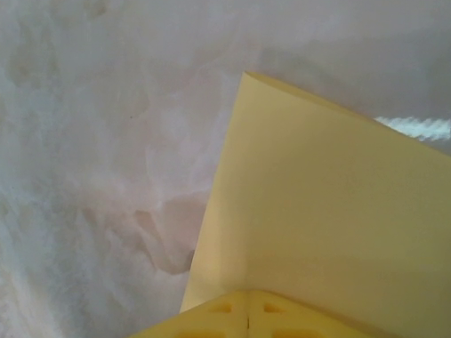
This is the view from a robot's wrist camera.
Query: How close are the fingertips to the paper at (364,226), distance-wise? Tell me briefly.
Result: I estimate 4.2 cm.
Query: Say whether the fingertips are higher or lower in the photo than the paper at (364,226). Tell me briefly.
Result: The fingertips are lower in the photo.
